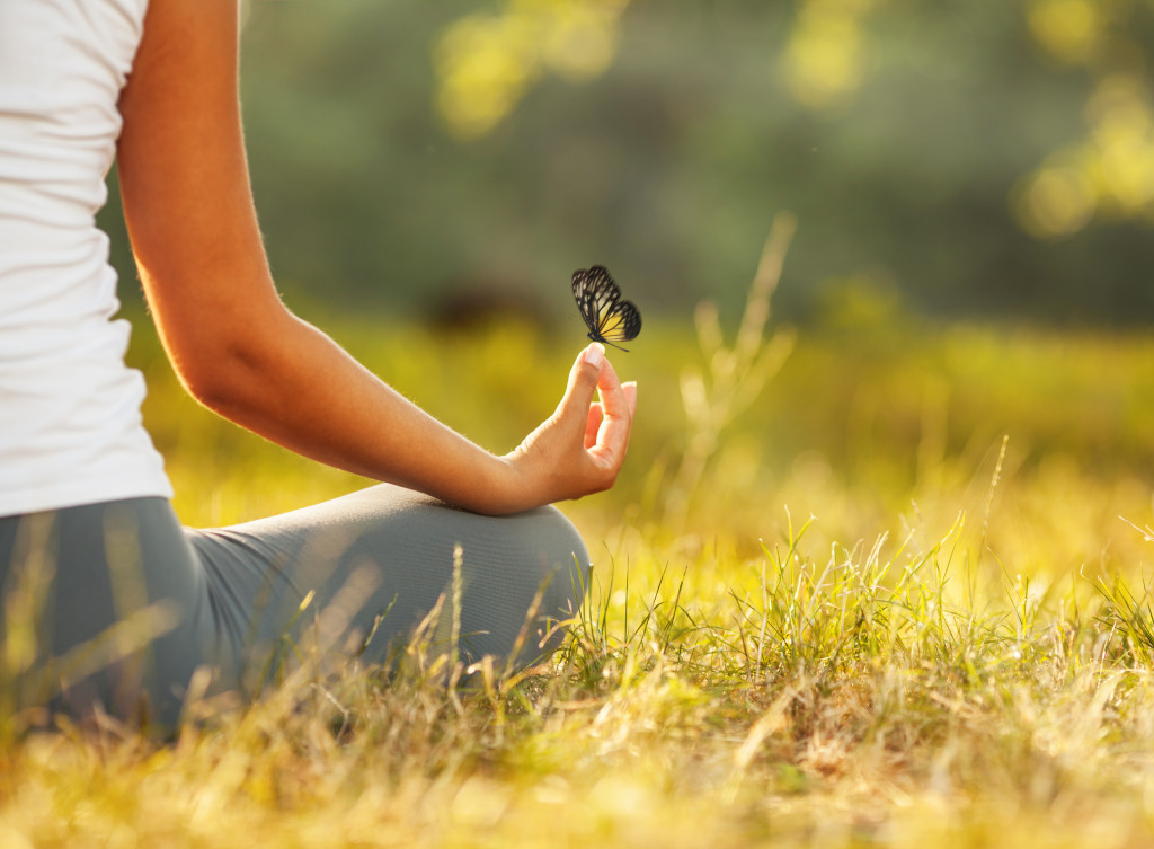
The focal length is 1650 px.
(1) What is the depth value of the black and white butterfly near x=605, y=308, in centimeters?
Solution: Estimated at 114.7 centimeters.
